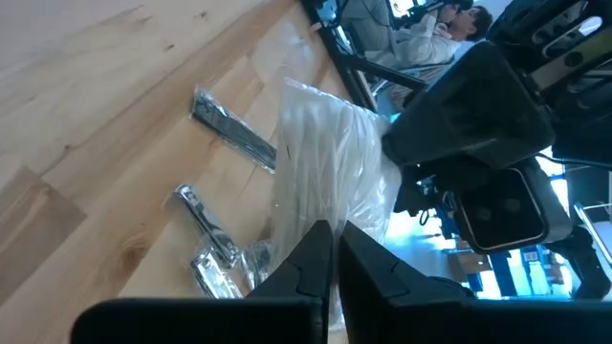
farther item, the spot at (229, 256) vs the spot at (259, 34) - The spot at (259, 34).
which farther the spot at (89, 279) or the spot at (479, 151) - The spot at (89, 279).
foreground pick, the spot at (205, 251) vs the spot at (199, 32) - The spot at (205, 251).
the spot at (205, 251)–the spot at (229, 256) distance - 2.6 centimetres.
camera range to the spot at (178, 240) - 23.3 centimetres.
